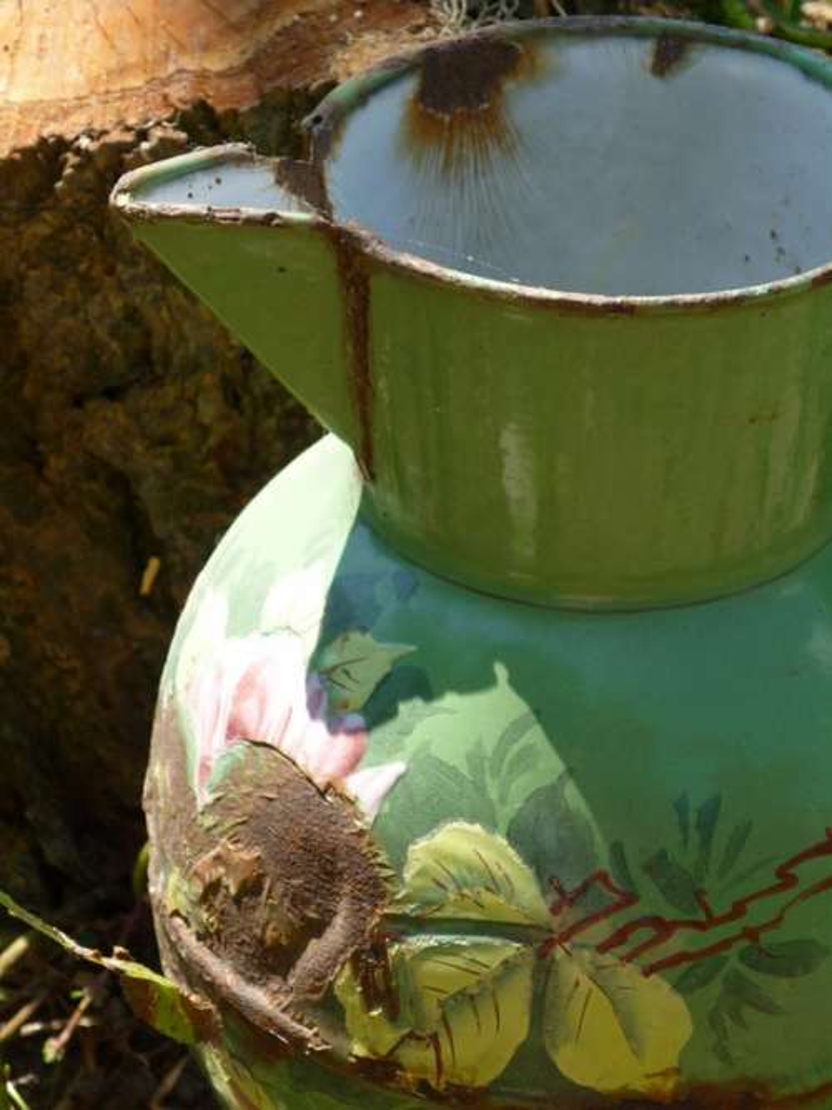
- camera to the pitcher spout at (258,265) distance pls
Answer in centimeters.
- 65.5 cm, roughly.
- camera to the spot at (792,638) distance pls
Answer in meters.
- 0.683 m or so.
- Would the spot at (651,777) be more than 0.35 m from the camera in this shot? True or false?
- true
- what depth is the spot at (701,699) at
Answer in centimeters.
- 67.2 cm, roughly.
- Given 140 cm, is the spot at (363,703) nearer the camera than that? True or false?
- true
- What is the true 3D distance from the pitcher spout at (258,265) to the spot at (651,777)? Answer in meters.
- Straight line: 0.149 m.
